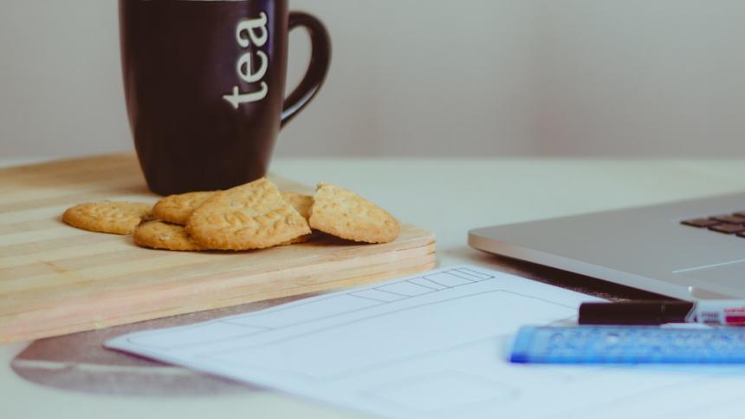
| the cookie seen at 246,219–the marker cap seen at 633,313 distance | 21.4 cm |
